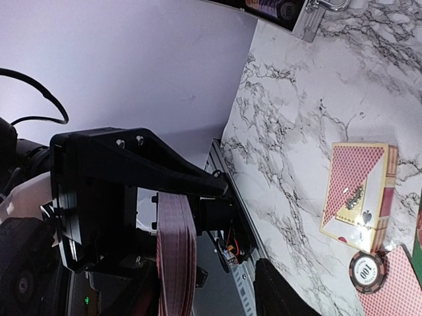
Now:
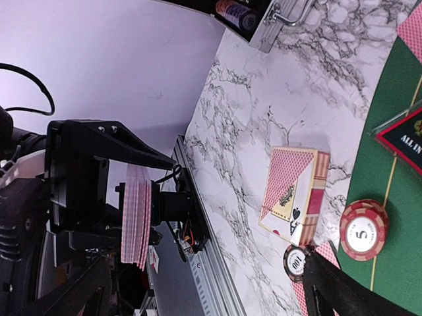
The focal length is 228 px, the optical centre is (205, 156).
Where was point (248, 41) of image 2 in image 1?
[290, 30]
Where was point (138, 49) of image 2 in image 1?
[166, 49]
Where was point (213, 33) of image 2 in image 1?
[244, 28]
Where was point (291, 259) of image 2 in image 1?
[359, 267]
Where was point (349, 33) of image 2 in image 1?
[402, 15]
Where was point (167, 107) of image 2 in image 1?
[200, 110]
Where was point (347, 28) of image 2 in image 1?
[399, 9]
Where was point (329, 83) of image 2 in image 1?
[388, 70]
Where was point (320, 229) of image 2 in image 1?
[390, 232]
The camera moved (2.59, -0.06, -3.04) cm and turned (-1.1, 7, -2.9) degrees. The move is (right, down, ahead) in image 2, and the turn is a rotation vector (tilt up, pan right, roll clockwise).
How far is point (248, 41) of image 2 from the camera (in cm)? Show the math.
Match in image 1: (290, 30)
Lens distortion: too large to triangulate
Depth ≈ 28.6 cm
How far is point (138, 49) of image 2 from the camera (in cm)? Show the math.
Match in image 1: (166, 49)
Lens distortion: too large to triangulate
Depth ≈ 45.8 cm
